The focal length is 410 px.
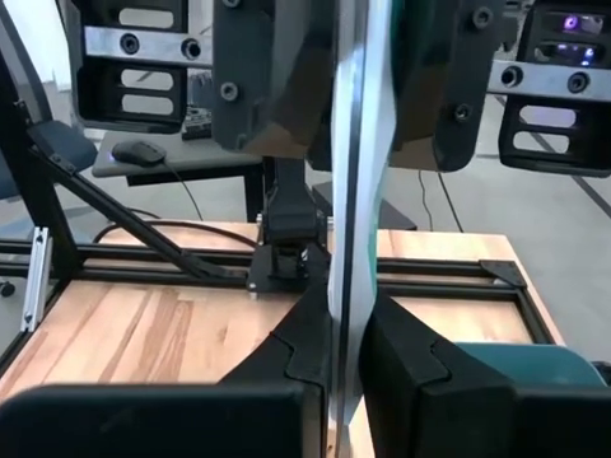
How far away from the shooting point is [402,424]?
64mm

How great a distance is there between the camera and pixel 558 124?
14.4 cm

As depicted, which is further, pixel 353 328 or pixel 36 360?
pixel 36 360

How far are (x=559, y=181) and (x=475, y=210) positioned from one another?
2.672ft

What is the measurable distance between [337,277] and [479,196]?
2.776 metres

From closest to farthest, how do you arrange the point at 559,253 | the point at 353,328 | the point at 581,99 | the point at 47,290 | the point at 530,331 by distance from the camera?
the point at 353,328 → the point at 581,99 → the point at 530,331 → the point at 47,290 → the point at 559,253

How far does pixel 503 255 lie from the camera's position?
740 mm

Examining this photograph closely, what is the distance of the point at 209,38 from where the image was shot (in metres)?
0.134

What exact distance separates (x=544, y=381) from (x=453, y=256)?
27.2cm

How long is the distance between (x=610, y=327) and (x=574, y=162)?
6.796 ft

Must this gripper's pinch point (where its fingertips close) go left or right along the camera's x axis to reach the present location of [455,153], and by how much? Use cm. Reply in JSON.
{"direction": "right", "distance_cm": 3.5}

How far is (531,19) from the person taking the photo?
13.5cm

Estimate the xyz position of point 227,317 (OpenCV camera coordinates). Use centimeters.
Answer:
(-11.9, 13.4, 62.5)

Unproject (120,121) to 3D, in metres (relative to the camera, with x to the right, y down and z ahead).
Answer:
(-0.067, -0.039, 0.148)

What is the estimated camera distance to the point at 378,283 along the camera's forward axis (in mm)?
676

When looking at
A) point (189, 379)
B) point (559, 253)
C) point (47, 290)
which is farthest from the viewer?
point (559, 253)

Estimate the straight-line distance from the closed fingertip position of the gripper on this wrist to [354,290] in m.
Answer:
0.028

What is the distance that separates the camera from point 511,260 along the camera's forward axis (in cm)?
72.4

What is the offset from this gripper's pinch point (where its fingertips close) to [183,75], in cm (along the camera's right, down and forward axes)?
(-5.4, -7.4, 4.0)

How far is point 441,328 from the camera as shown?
0.609 m

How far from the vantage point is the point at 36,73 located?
6.072ft

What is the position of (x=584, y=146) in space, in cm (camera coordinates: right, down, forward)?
(9.6, -2.8, 14.2)

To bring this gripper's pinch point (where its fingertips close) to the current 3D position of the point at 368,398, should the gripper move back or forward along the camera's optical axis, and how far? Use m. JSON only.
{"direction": "back", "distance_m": 0.024}

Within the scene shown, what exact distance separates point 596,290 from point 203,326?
2.039 metres

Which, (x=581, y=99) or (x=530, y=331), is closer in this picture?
(x=581, y=99)

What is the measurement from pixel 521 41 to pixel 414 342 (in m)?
0.118

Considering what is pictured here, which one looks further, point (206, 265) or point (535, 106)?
point (206, 265)
